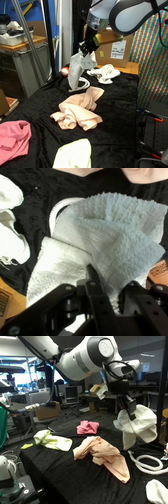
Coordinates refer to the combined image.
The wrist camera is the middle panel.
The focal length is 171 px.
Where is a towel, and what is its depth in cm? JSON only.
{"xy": [119, 235], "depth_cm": 14.6}
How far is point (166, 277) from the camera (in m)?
1.01
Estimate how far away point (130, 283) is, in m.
0.13
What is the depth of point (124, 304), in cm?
13.0
